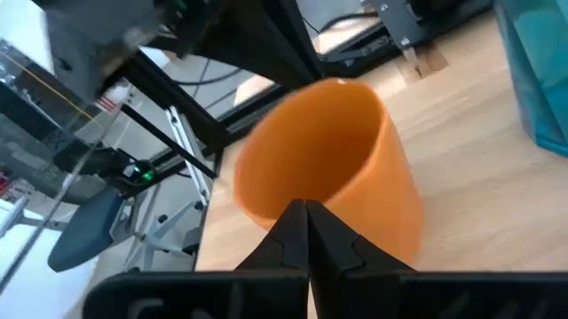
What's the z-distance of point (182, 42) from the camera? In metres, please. 0.153m.
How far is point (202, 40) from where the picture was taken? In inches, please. 6.4in.
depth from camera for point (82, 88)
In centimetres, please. 12.6cm.
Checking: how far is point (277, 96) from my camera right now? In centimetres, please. 47.2cm.
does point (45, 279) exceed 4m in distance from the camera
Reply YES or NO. NO.
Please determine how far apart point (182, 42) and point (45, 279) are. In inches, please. 106.8in.
